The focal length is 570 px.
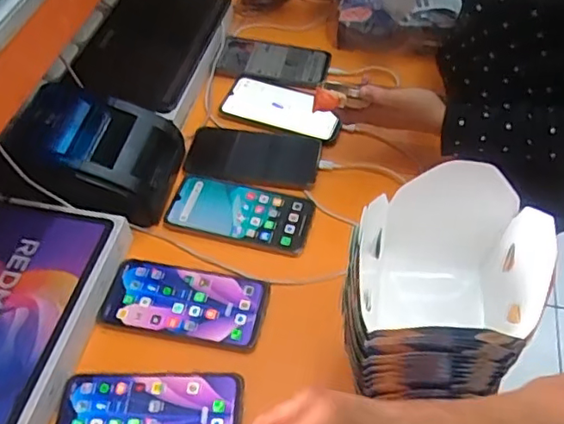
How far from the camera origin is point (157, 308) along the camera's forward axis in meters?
0.63

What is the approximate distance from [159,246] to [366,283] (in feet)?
1.00

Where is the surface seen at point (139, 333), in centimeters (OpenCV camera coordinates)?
(-14.6, 12.5, 61.5)

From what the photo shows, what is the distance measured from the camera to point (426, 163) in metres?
0.73

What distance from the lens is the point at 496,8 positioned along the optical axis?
0.56 metres

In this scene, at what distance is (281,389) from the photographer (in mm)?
579

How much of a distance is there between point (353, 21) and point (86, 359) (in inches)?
22.90

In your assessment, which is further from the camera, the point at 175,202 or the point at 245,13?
the point at 245,13

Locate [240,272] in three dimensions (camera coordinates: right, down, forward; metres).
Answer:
(-0.046, 0.067, 0.653)

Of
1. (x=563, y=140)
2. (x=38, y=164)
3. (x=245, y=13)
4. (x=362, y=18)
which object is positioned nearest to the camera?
(x=563, y=140)

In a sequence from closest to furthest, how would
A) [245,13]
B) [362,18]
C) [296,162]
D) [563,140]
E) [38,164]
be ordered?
[563,140], [38,164], [296,162], [362,18], [245,13]

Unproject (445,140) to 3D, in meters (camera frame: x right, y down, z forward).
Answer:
(0.190, -0.083, 0.649)

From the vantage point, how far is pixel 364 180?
0.72 meters

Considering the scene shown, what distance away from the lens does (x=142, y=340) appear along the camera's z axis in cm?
61.1

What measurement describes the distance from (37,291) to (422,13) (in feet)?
2.06

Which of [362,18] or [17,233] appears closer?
[17,233]

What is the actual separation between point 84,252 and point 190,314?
0.13 m

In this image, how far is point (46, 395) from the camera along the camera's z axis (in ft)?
1.85

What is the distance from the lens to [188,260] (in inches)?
26.27

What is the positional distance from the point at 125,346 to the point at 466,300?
0.35 metres

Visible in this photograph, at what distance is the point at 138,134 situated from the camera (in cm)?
70.6

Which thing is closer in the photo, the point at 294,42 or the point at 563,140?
the point at 563,140

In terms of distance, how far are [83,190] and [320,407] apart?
486mm
